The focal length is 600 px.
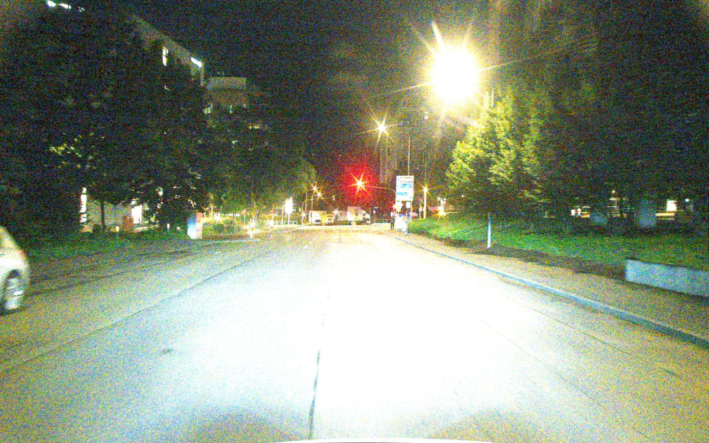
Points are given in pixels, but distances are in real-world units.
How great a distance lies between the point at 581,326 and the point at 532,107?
12646 mm

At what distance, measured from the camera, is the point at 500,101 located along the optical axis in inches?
1160

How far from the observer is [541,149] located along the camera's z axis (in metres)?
19.0

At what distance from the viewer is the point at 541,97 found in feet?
65.7

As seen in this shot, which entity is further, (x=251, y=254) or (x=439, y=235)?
(x=439, y=235)

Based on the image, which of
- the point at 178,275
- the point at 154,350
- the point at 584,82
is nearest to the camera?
the point at 154,350

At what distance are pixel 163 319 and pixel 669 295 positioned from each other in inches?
376

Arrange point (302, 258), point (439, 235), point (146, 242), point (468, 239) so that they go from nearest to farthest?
point (302, 258) → point (146, 242) → point (468, 239) → point (439, 235)

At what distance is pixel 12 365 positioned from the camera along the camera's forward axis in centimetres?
594

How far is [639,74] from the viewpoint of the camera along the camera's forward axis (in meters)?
14.5

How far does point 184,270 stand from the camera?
16588 millimetres

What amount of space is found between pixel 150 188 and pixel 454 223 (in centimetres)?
2431

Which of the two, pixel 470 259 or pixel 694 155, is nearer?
pixel 694 155

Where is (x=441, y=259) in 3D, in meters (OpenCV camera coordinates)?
(3.21, 1.56, 23.58)

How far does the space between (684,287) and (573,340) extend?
654cm

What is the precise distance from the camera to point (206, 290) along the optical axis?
12006mm

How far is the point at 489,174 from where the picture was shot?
28.1 m

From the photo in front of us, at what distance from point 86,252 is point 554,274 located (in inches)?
609

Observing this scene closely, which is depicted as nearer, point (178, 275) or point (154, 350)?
point (154, 350)

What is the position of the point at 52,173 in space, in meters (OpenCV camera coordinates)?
(-11.85, -1.63, 23.01)

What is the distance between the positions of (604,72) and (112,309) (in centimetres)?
1290

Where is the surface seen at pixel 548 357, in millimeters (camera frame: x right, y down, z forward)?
(2135, 1505, 6763)

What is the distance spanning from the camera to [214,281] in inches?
541
